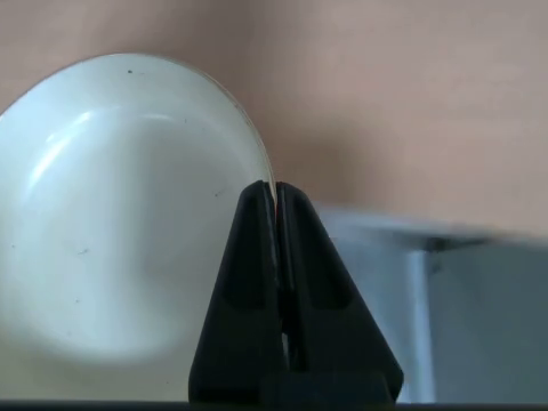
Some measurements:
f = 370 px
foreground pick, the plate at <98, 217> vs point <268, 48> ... The plate at <98, 217>
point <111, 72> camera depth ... 16 centimeters
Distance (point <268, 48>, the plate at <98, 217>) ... 12 centimeters
